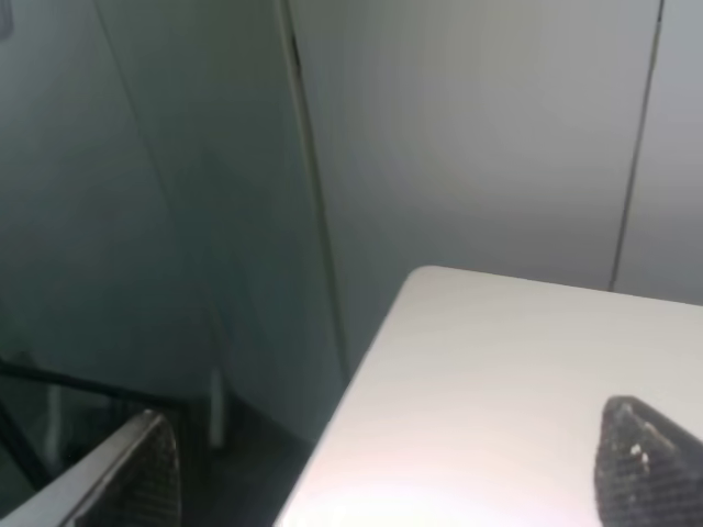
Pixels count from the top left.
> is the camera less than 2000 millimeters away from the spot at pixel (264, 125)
yes
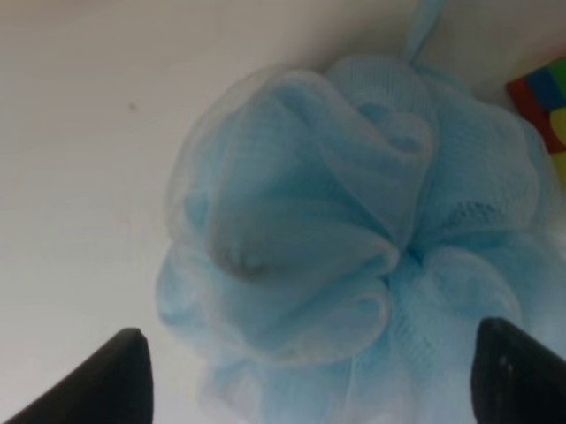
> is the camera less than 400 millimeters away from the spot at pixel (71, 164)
yes
